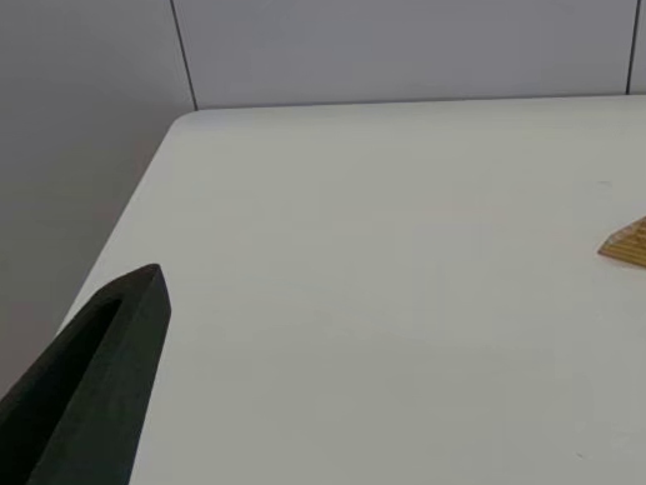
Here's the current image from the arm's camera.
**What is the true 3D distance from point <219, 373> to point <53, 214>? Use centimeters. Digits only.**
44.0

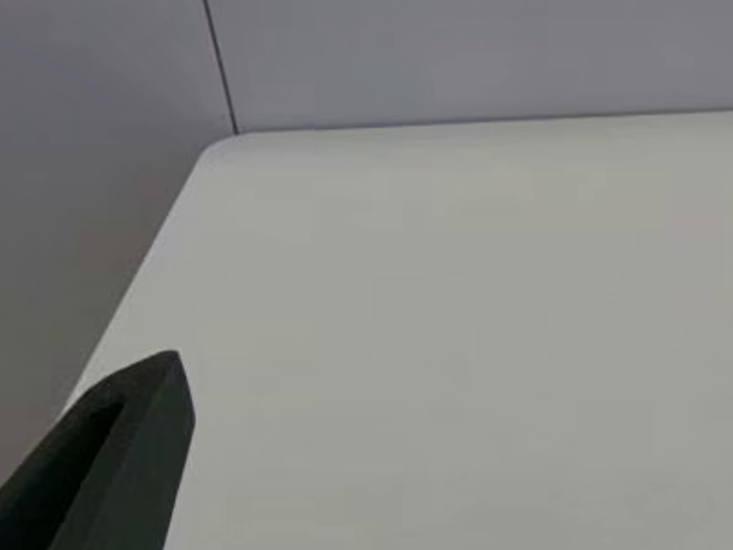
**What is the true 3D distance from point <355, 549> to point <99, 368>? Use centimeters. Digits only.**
17.8

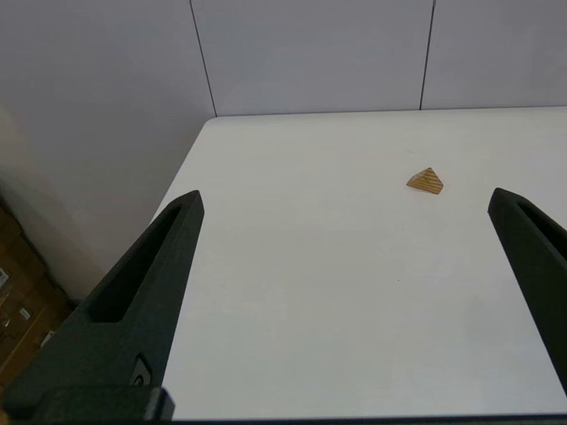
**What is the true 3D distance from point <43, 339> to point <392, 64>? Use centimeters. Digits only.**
113.0

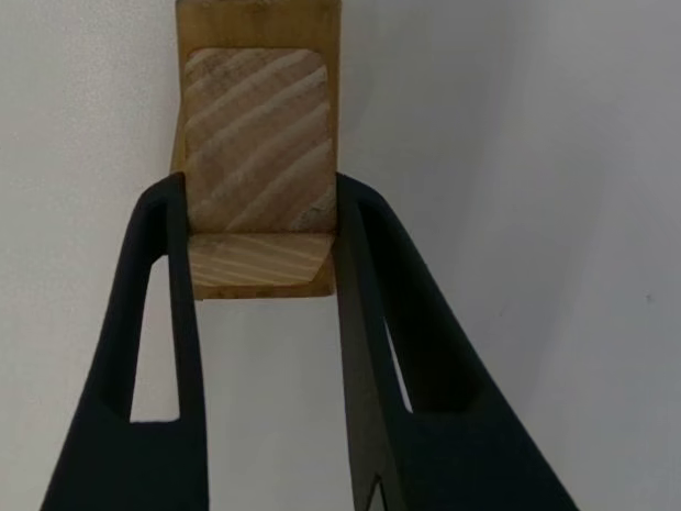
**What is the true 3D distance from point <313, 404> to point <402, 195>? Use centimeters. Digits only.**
6.7

